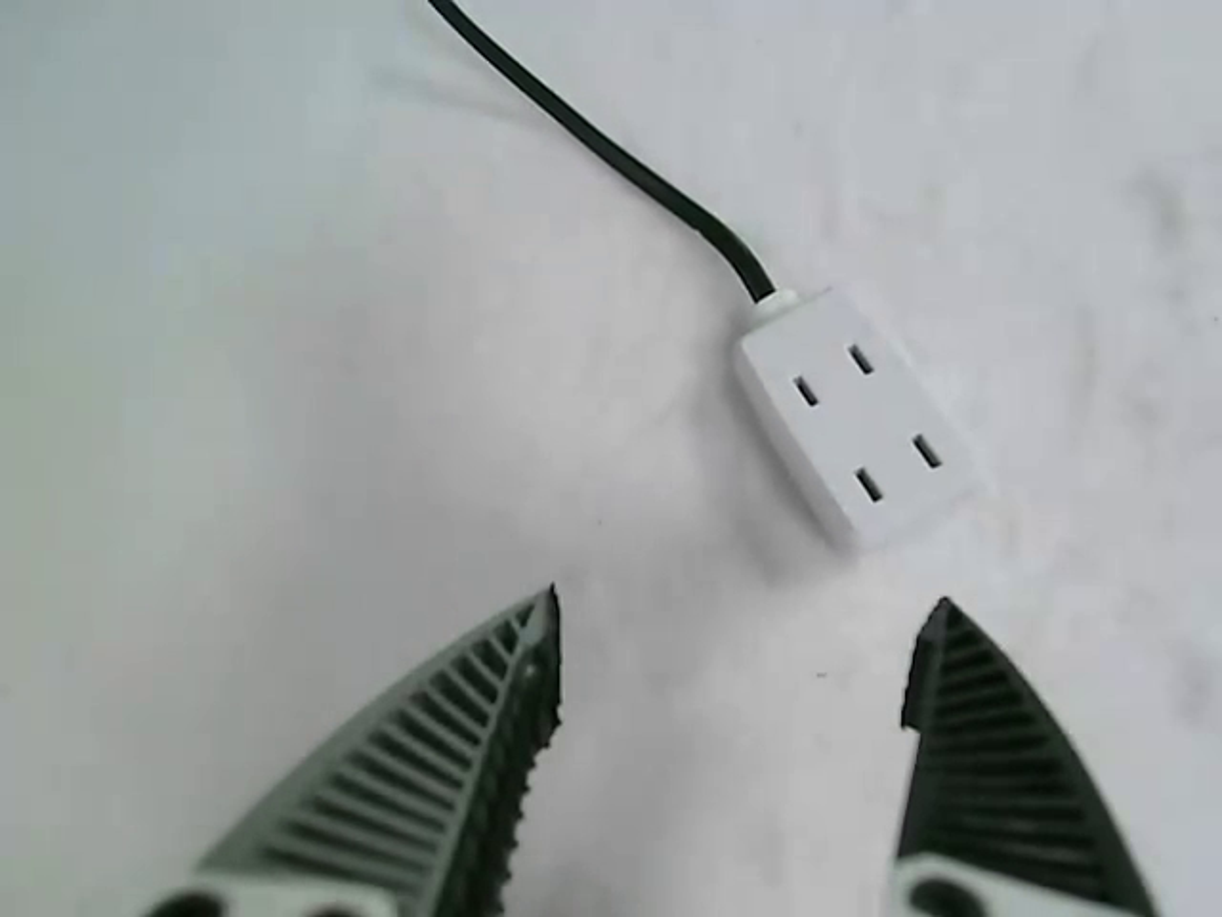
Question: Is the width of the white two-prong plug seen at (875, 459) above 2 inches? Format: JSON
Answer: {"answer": false}

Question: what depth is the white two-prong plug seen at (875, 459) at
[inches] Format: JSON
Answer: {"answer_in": 6.4}

